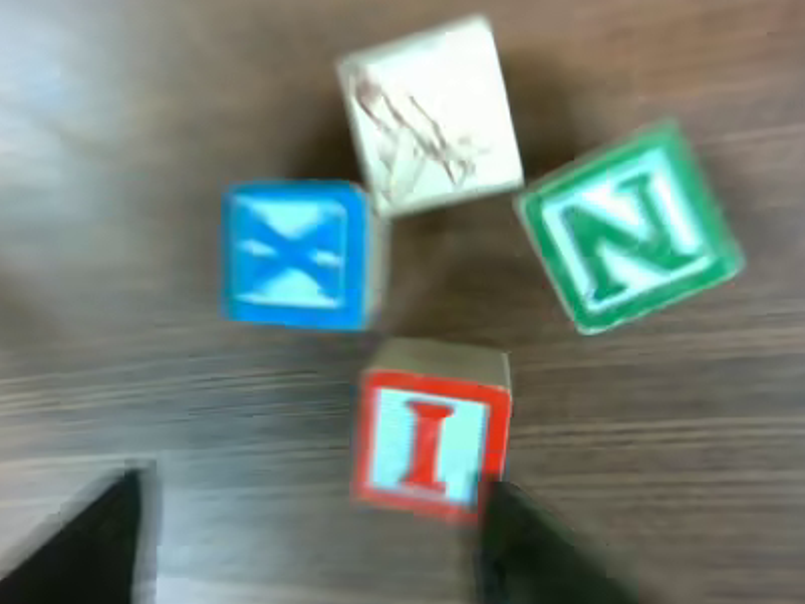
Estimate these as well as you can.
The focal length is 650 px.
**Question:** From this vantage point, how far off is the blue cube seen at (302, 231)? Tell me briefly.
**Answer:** Approximately 5.4in.

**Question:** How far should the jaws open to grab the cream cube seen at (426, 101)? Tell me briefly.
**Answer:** 1.2in or so.

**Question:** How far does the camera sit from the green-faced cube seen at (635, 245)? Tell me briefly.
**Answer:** Looks like 4.7in.

